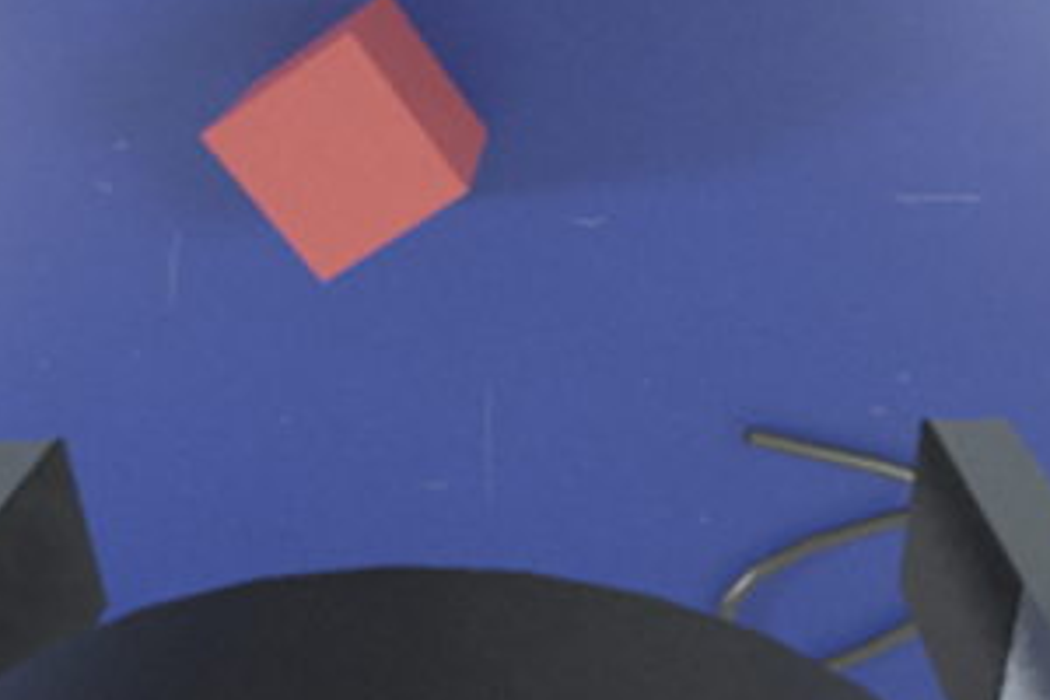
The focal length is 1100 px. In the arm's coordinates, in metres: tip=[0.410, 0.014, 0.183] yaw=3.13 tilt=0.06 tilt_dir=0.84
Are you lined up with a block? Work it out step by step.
Block: pixel (351, 138)
Spot straight below the gripper: (565, 73)
Offset right in the picture ≈ -0.049 m
Offset up in the picture ≈ -0.003 m
Picture right, in the arm's axes = (cos(yaw), sin(yaw)) = (cos(3.13), sin(3.13)) = (-1.000, 0.012)
Picture up, in the arm's axes = (-sin(yaw), cos(yaw)) = (-0.012, -1.000)
Move = offset right · picture right + offset up · picture up = -0.049 · (-1.000, 0.012) + (-0.003) · (-0.012, -1.000) = (0.049, 0.002) m
Target = tip + move = (0.410, 0.014) + (0.049, 0.002) = (0.459, 0.016) m
Length of the move = √(0.049² + 0.002²) = 0.049 m
Lined up (within 0.02 m)? 0.049 ≥ 0.02, so no
